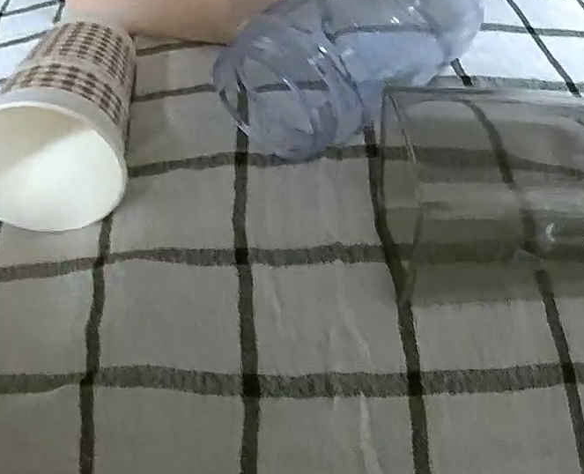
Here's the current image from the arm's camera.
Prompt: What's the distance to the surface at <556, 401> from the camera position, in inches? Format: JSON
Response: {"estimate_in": 6.4}

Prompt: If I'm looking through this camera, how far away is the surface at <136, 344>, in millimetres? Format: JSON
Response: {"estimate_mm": 187}

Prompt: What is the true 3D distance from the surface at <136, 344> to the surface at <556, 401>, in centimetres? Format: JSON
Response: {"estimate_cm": 14.8}

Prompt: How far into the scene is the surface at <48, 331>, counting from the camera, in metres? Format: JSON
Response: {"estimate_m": 0.194}

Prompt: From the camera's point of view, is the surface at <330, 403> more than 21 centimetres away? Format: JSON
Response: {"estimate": false}

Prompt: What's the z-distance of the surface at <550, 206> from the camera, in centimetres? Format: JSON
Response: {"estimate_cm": 14.3}

